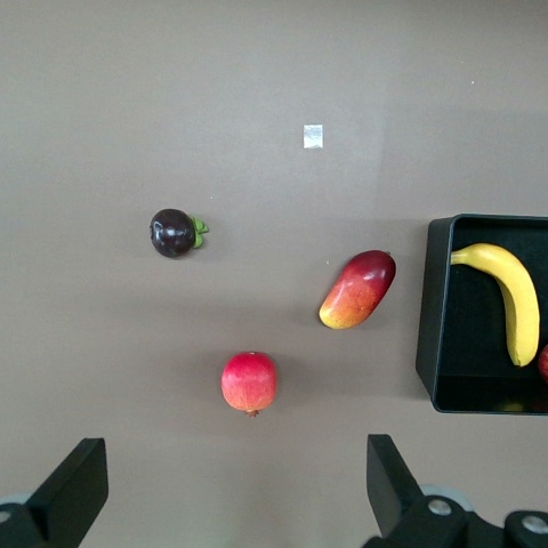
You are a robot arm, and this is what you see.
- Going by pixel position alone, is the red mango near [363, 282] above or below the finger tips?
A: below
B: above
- B
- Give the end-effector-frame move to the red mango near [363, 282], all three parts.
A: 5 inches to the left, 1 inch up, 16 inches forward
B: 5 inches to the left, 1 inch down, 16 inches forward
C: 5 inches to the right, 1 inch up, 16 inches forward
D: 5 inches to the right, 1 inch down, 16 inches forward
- C
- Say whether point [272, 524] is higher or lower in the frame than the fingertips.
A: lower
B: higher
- A
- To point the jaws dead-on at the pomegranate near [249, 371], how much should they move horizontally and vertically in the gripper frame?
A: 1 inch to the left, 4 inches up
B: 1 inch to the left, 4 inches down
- B
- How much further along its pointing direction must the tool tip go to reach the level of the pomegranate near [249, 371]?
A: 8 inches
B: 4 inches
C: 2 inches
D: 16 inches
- D
